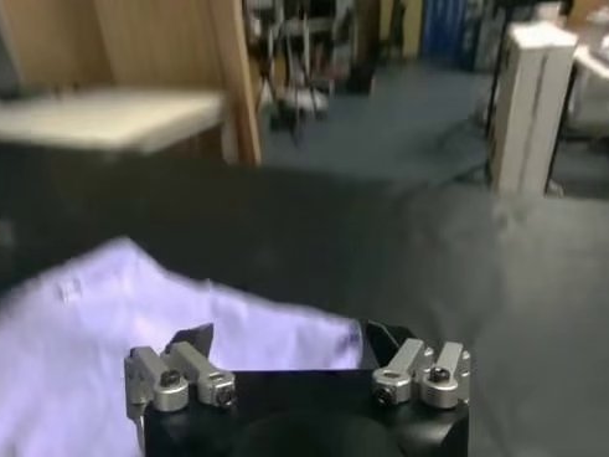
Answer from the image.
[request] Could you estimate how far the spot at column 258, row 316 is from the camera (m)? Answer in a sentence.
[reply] From the lens, the spot at column 258, row 316 is about 0.32 meters away.
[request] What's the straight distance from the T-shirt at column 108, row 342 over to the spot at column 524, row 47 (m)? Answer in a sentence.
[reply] The direct distance between the T-shirt at column 108, row 342 and the spot at column 524, row 47 works out to 1.14 meters.
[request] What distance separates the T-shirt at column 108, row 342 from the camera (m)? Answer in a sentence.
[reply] The z-distance from the camera to the T-shirt at column 108, row 342 is 0.29 meters.
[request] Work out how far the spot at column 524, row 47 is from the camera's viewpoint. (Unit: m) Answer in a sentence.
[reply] The scene depth at the spot at column 524, row 47 is 1.05 meters.
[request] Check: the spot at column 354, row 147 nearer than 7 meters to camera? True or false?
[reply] True
